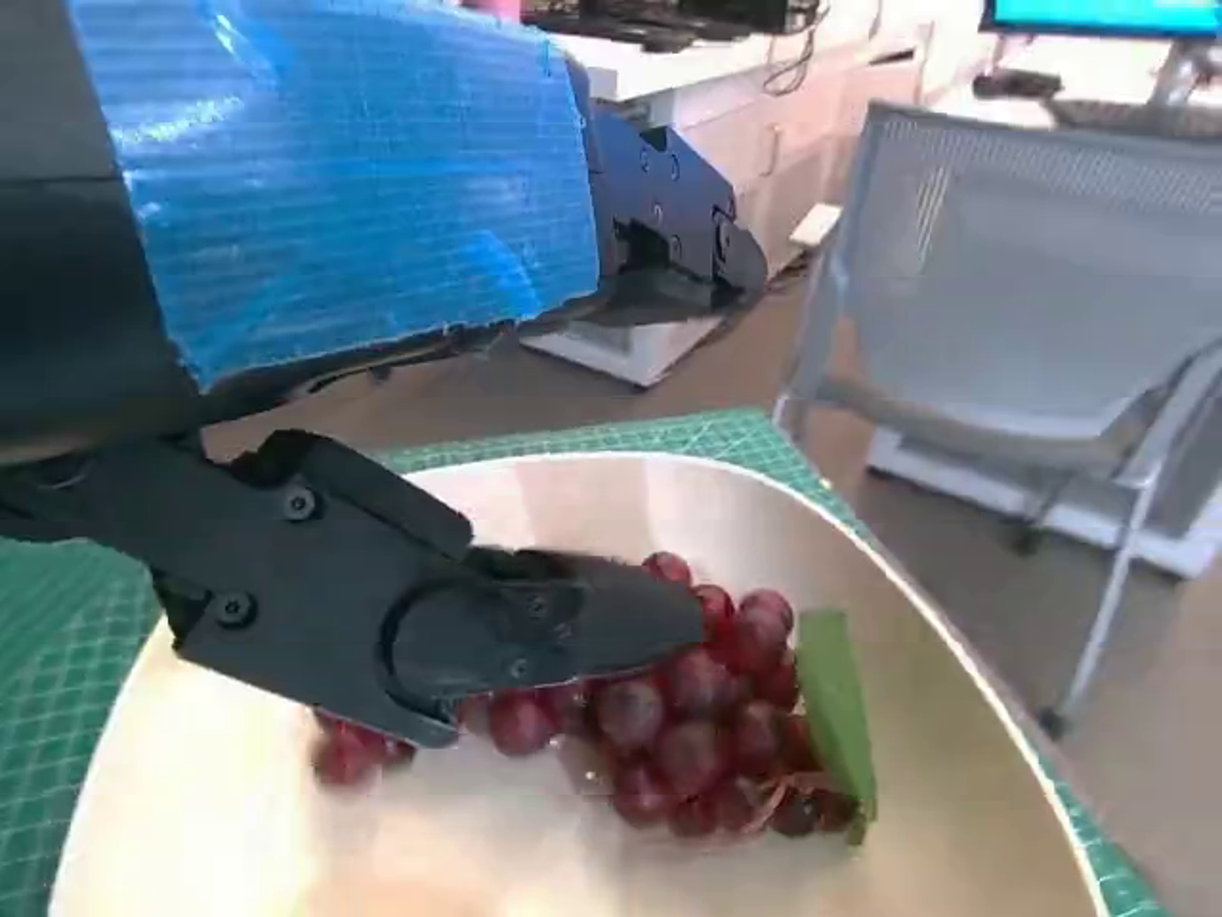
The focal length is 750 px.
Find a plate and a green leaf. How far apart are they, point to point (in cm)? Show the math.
Plate: pixel (201, 816), depth ≈ 19.4 cm
Green leaf: pixel (829, 677), depth ≈ 21.0 cm
Gap across the image ≈ 17.2 cm
Depth gap = 21.0 − 19.4 = 1.6 cm
Total distance = √(gap across the image² + depth gap²) = √(17.2² + 1.6²) = 17.3 cm
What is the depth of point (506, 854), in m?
0.214
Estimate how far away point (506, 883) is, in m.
0.208
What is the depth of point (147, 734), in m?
0.186
